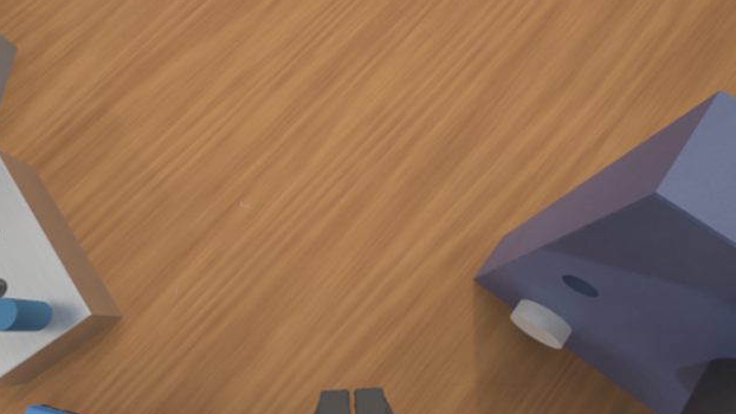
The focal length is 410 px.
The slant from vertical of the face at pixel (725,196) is 90°.
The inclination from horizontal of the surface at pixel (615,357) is 90°.
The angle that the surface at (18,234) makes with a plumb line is 90°.
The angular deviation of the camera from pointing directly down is 17°.
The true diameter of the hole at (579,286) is 1.1 cm.
